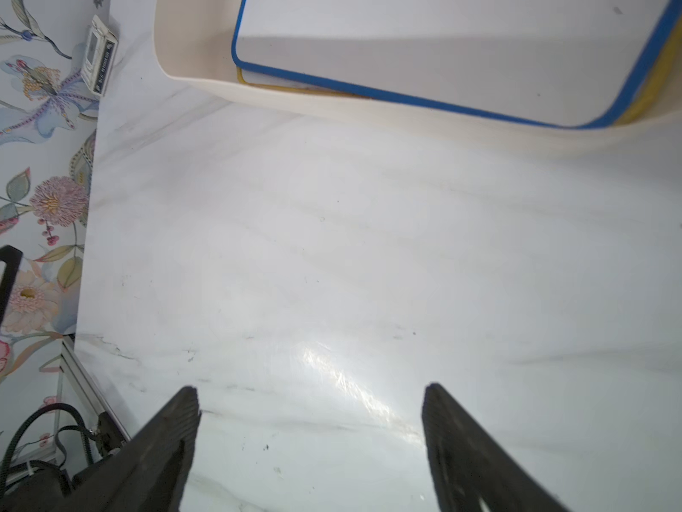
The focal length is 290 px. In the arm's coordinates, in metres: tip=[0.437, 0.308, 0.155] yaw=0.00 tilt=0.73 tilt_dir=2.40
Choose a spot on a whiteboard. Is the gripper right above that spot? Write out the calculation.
Whiteboard: at (532, 61)
Where the gripper would land: (416, 321)
Offset right in the image: about 0.068 m
Offset up in the image: about 0.155 m
Image right, in the arm's axes = (cos(yaw), sin(yaw)) = (cos(0.00), sin(0.00)) = (1.000, 0.000)
Image up, in the arm's axes = (-sin(yaw), cos(yaw)) = (0.000, 1.000)
Move = offset right * image right + offset up * image up = 0.068 * (1.000, 0.000) + 0.155 * (0.000, 1.000) = (0.068, 0.155) m
Target = tip + move = (0.437, 0.308) + (0.068, 0.155) = (0.505, 0.463) m
Length of the move = sqrt(0.068^2 + 0.155^2) = 0.169 m
Lined up (within 0.02 m)? 0.169 >= 0.02, so no
